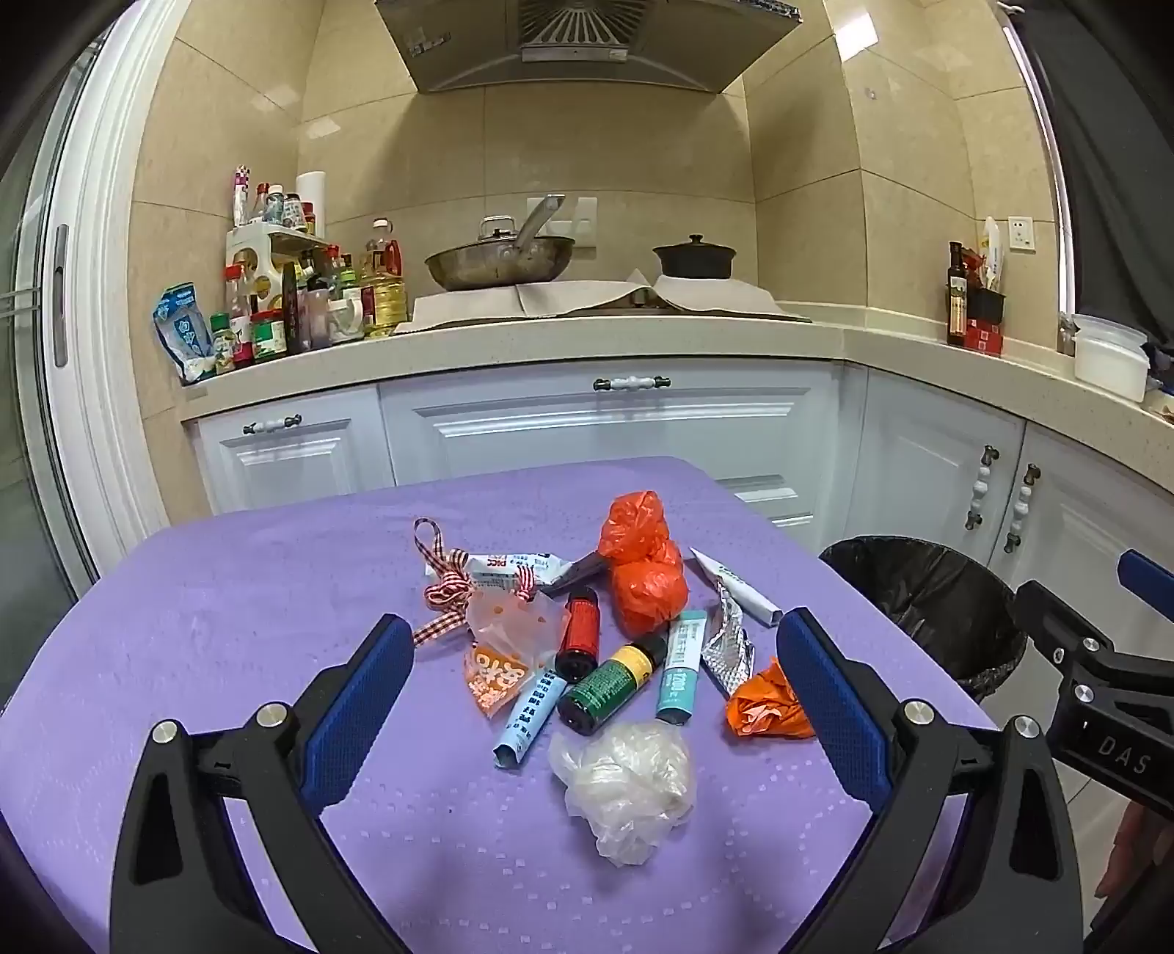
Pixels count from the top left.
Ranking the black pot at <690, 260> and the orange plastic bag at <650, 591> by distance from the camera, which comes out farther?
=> The black pot.
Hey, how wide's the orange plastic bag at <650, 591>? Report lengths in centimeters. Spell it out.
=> Four centimetres.
